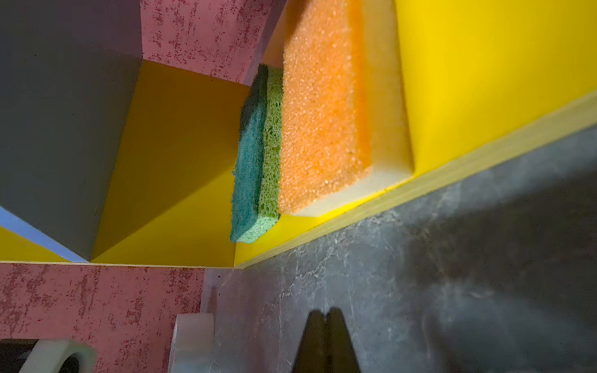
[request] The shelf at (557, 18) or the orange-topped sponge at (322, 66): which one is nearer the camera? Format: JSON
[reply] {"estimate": "shelf"}
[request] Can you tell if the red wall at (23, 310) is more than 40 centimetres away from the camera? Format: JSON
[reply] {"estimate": true}
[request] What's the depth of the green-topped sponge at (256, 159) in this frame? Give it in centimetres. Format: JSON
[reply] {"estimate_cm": 21.3}
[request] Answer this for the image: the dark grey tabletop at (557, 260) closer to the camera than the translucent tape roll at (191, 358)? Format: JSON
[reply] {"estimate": true}
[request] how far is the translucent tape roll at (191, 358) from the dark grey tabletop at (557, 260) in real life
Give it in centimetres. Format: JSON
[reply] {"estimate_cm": 44.6}
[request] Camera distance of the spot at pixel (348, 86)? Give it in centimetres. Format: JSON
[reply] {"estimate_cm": 9.6}
